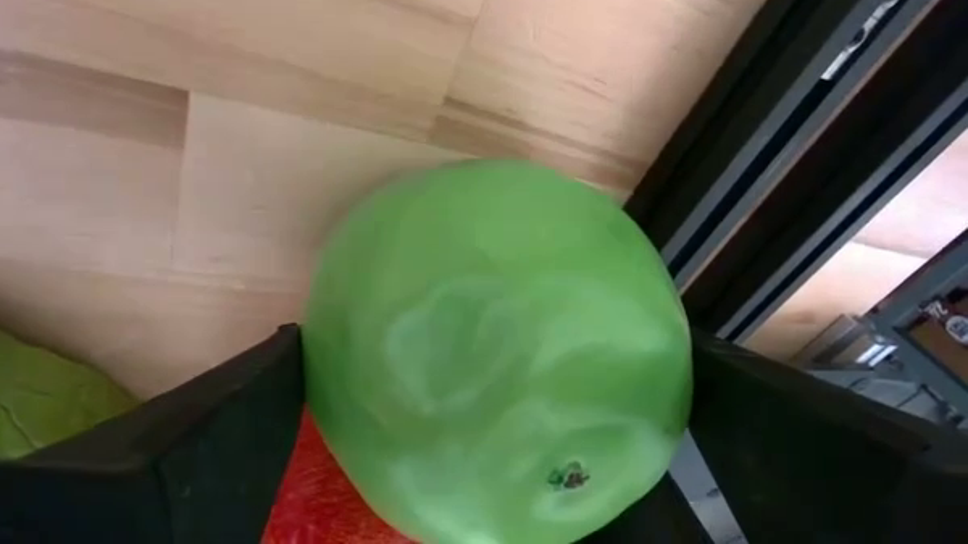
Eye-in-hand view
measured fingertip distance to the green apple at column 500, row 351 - 3.4 centimeters
